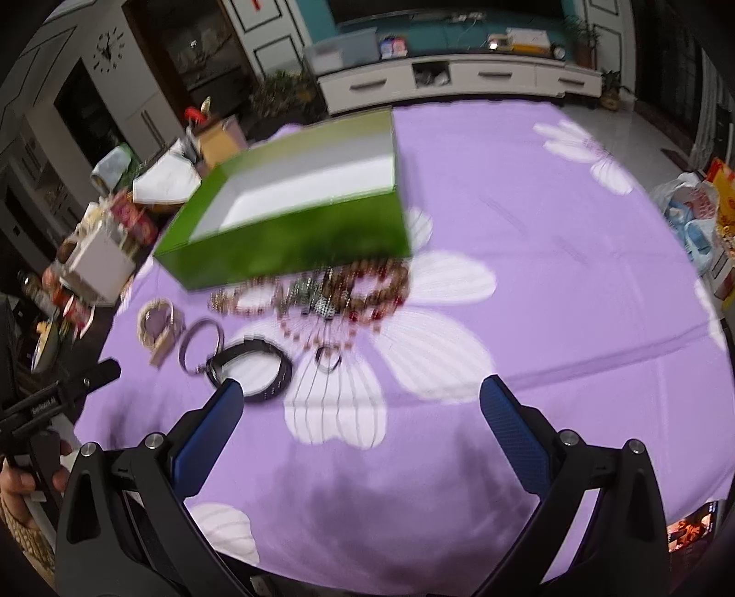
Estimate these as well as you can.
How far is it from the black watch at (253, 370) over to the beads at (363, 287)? About 11.8 cm apart.
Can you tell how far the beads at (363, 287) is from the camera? 24.1 cm.
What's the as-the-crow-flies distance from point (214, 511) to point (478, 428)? That's roughly 20.7 cm.
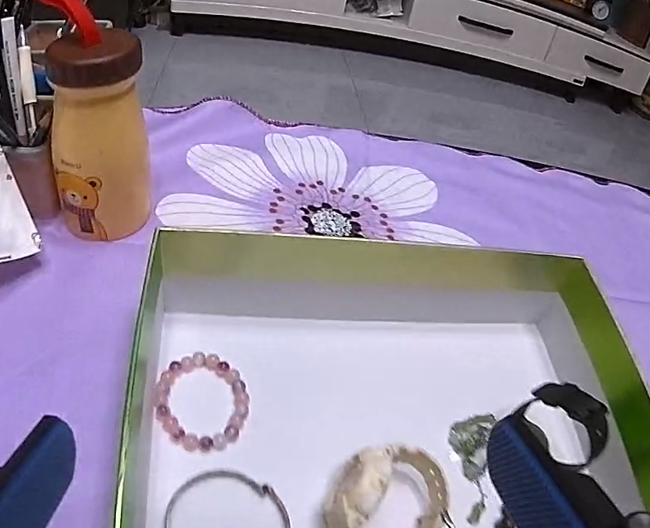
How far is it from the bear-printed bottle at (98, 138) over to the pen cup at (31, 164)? About 6.3 cm apart.
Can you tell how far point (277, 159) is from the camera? 44.7 cm.
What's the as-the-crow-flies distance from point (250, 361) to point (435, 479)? That's roughly 12.7 cm.
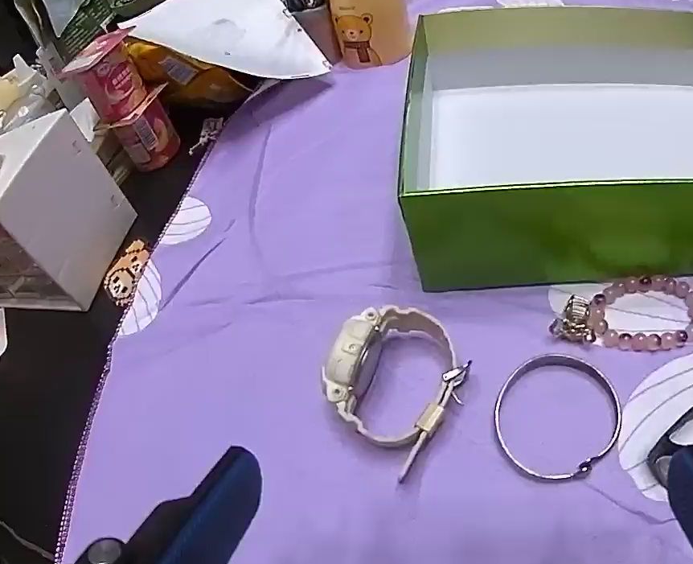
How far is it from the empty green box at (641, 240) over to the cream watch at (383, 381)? About 14.6 cm apart.
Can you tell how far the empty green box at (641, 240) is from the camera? 20.8 cm.
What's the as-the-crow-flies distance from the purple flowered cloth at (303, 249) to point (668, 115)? That's roughly 28.7 cm.
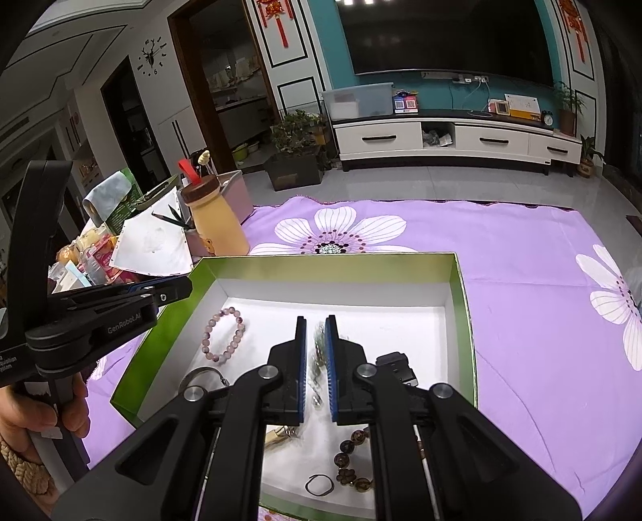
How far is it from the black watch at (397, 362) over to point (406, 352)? About 7.3 cm apart.
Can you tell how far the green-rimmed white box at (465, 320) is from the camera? 14.2 cm.
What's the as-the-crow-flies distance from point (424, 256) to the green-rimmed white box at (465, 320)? That's roughly 7.0 cm.
